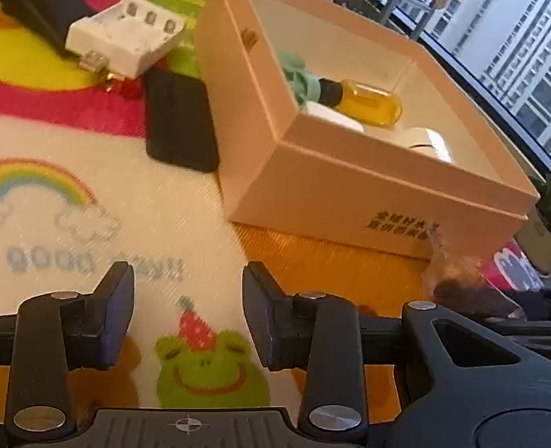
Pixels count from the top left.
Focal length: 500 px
<question>Let me know the depth of the surface at (x=282, y=176). (in centimetres) No need to be exact.</question>
<answer>23cm</answer>
<question>Let me know the depth of the surface at (x=543, y=68). (in centimetres) No need to be exact.</question>
<answer>214cm</answer>
<question>Let me know the depth of the surface at (x=39, y=282). (in centimetres) No need to be exact.</question>
<answer>17cm</answer>
<question>Let me know the depth of the surface at (x=503, y=383). (in centimetres) No need to be exact.</question>
<answer>7cm</answer>
<question>Let me know the depth of the surface at (x=167, y=400). (in centimetres) No need to be exact.</question>
<answer>16cm</answer>
<question>Let me know the depth of the surface at (x=403, y=434). (in centimetres) No need to be exact.</question>
<answer>6cm</answer>
<question>Tell me how far into the scene the surface at (x=35, y=279) sits, measured from the camera. (in centimetres) No need to be exact.</question>
<answer>17cm</answer>
